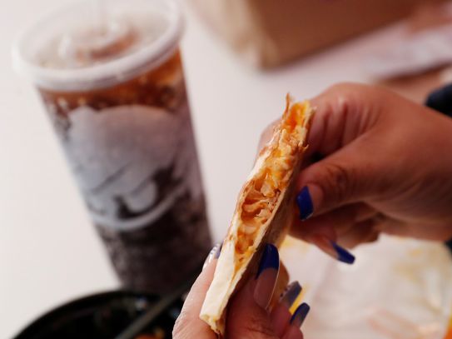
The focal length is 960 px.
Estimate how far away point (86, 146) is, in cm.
62.2
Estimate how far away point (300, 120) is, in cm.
54.2
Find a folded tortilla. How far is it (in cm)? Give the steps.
Location: (259, 211)
Edge pixels: (211, 327), (305, 101)
Apparent size = √((305 - 211)² + (327 - 101)²) = 245 px
True size ≈ 12.5 cm
Distance from the camera = focal length × true size / apparent size = 960 × 12.5 / 245 = 49.0 cm
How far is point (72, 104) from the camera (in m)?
0.608
